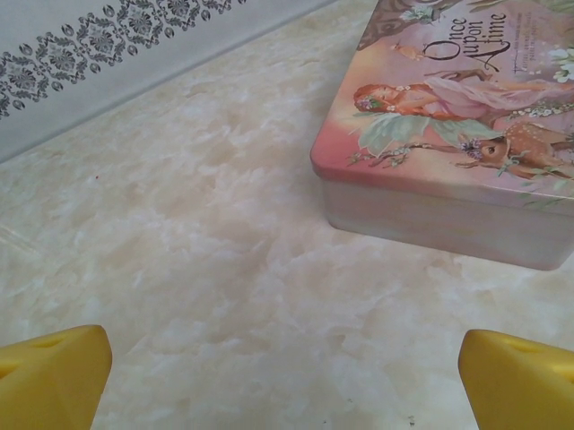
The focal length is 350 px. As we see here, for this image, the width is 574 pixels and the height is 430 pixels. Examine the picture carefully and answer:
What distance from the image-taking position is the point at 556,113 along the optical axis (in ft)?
0.711

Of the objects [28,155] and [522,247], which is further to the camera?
[28,155]

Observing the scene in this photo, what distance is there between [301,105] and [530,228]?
275 millimetres

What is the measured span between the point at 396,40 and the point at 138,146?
1.055 ft

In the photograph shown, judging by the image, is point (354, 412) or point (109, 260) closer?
point (354, 412)

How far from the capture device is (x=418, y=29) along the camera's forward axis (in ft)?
0.981

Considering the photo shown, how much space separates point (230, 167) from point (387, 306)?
219mm

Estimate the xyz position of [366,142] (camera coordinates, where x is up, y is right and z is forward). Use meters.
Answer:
(0.051, 0.058, 0.240)

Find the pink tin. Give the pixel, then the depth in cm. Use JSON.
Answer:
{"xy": [448, 134], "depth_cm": 22.6}

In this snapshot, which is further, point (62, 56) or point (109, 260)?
point (62, 56)

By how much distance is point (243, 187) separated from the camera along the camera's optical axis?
0.361 m

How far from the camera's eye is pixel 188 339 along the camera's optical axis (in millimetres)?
282

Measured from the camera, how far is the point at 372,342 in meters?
0.248

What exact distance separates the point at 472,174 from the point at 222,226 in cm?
21.8

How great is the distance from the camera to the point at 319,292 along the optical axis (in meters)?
0.278

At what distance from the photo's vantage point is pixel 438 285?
0.259 metres

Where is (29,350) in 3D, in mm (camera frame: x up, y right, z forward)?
(-29, -55, 76)

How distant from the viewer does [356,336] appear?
0.829 ft
